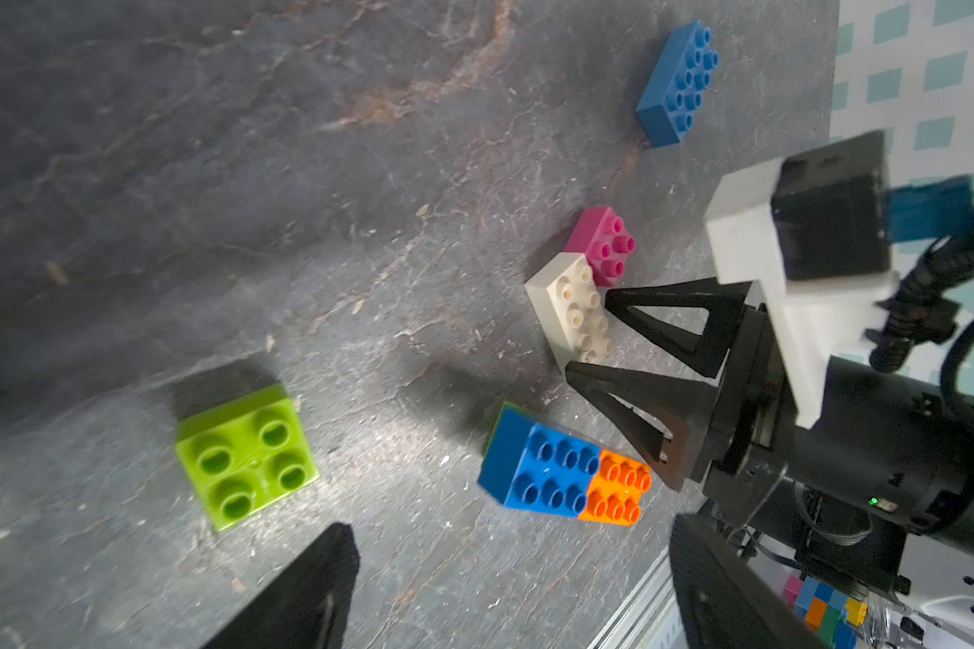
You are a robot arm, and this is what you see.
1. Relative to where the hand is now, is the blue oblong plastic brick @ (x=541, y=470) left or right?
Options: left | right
right
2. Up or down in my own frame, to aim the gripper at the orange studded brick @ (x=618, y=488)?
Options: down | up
down
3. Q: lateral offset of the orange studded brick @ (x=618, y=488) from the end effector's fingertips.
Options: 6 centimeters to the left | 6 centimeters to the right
6 centimeters to the right
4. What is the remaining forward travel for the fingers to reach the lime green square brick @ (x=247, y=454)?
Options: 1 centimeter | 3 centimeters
3 centimeters
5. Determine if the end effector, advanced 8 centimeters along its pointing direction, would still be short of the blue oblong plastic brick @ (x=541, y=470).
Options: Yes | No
No
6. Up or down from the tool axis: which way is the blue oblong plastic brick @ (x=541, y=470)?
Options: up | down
down
